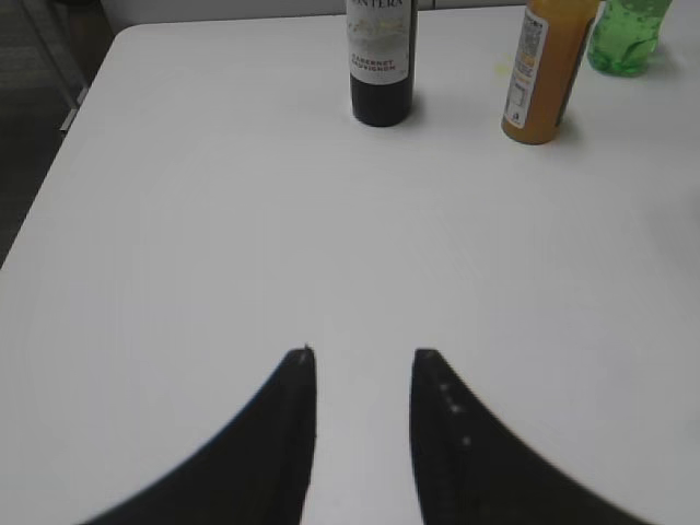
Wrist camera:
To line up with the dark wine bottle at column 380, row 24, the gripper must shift right.
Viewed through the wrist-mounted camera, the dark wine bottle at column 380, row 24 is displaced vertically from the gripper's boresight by 3.5 in up.
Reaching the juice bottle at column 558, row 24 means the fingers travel 5.9 in to the right, 3.4 in up and 13.4 in forward.
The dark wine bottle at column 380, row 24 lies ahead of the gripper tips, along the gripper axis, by 14.5 in.
